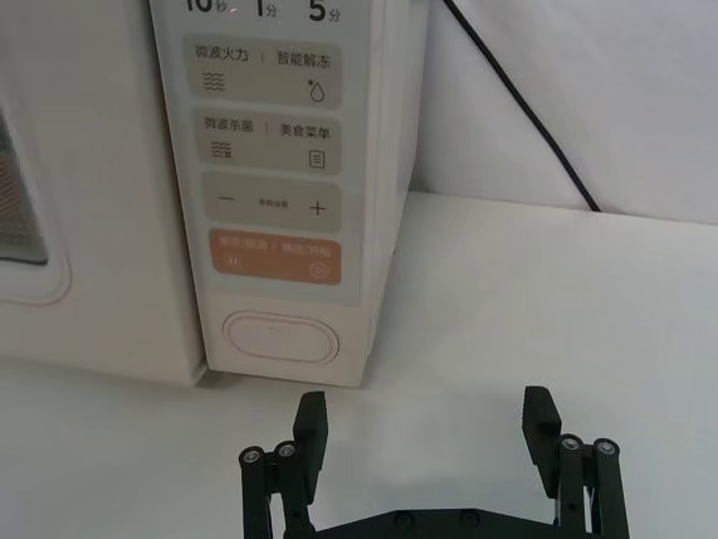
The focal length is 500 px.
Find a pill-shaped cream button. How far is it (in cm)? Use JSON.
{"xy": [279, 338], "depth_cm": 24.1}
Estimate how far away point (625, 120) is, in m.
0.451
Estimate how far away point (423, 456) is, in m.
0.241
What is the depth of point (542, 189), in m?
0.499
